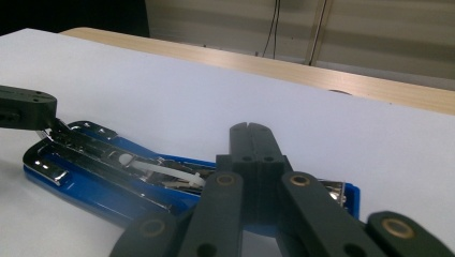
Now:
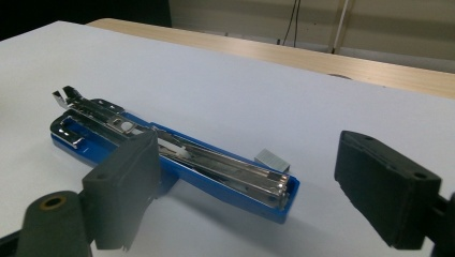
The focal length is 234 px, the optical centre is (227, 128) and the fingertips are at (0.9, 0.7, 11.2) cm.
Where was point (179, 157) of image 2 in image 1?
[194, 187]
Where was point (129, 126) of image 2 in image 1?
[128, 159]
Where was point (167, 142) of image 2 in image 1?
[179, 171]
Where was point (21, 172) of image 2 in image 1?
out of view
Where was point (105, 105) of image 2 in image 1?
[93, 128]
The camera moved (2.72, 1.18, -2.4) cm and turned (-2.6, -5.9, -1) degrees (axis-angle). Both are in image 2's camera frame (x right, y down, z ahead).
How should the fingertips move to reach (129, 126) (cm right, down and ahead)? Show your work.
Same point in image 1: (128, 159)
Lens distortion: small
Without the rotation = (128, 159) rotated by (2.6, 5.9, 1) degrees = (155, 146)
Parallax in x = 155 − 129 = 26 px
Pixels from centre = 155 − 227 = -72 px
Depth = (focal length × move right − pixels from centre × move ahead) / parallax = (234 × 2.72 − (-72) × (-2.4)) / 26 = (636.48 − 172.8) / 26 = 463.68 / 26 = 17.8 cm
Right of the camera = (x − centre x) × depth / focal length = (129 − 227) × 17.8 / 234 = -7.5 cm
Down from the camera = (y − centre y) × depth / focal length = (126 − 128) × 17.8 / 234 = -0.2 cm
Offset = (right, down, depth) − fingertips = (-7.5, -0.2, 17.8) − (0.9, 0.7, 11.2) = (-8.4, -0.9, 6.6) cm
Between the fingers? no
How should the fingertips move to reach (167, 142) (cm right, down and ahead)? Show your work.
Same point in image 1: (179, 171)
Lens distortion: small
Without the rotation = (179, 171) rotated by (2.6, 5.9, 1) degrees = (203, 159)
Parallax in x = 203 − 167 = 36 px
Pixels from centre = 203 − 227 = -24 px
Depth = (focal length × move right − pixels from centre × move ahead) / parallax = (234 × 2.72 − (-24) × (-2.4)) / 36 = (636.48 − 57.6) / 36 = 578.88 / 36 = 16.1 cm
Right of the camera = (x − centre x) × depth / focal length = (167 − 227) × 16.1 / 234 = -4.1 cm
Down from the camera = (y − centre y) × depth / focal length = (142 − 128) × 16.1 / 234 = 1.0 cm
Offset = (right, down, depth) − fingertips = (-4.1, 1.0, 16.1) − (0.9, 0.7, 11.2) = (-5.0, 0.3, 4.9) cm
Between the fingers? no
